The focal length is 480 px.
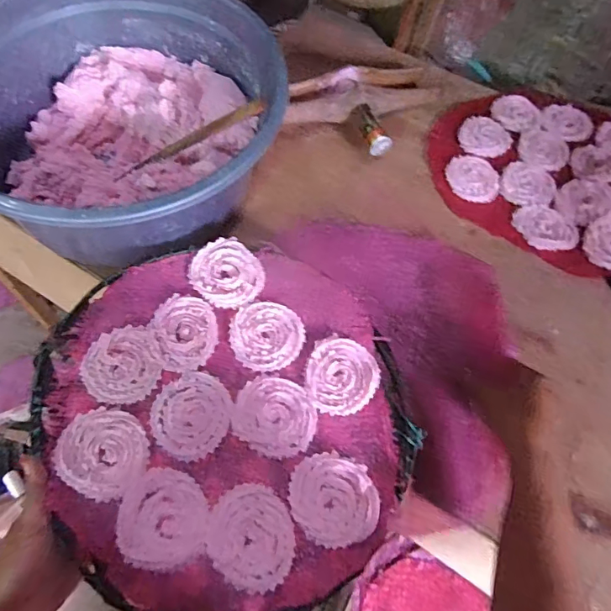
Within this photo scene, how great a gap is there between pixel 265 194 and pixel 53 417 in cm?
40.2

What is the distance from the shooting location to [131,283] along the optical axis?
0.502 metres

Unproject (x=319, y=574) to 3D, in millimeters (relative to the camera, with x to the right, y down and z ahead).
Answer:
(8, 212, 404)

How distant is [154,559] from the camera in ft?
1.284

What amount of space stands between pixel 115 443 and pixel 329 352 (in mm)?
223

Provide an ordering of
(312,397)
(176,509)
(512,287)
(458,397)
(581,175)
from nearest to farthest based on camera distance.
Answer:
1. (176,509)
2. (312,397)
3. (458,397)
4. (512,287)
5. (581,175)

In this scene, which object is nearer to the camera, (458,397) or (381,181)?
(458,397)

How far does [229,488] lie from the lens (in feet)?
1.417

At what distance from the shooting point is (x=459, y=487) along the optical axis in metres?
0.528

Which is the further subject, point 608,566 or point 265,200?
point 265,200

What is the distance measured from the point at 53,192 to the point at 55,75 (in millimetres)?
231

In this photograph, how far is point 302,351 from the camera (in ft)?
1.658

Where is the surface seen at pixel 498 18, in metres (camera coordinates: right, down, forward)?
(0.353, -0.536, 0.890)

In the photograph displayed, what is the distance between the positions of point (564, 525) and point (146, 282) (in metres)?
0.447

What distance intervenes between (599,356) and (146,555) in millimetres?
552

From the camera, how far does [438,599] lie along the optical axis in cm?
100.8

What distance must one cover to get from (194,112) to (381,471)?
49.7 centimetres

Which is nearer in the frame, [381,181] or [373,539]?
[373,539]

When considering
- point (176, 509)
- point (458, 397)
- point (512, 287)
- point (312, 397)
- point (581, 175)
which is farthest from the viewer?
point (581, 175)

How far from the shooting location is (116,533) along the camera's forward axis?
39.1cm

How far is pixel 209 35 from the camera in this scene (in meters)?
0.641

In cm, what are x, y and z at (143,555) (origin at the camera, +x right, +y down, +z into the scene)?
(-13.3, 19.9, 39.0)

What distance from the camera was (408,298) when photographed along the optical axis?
0.620m
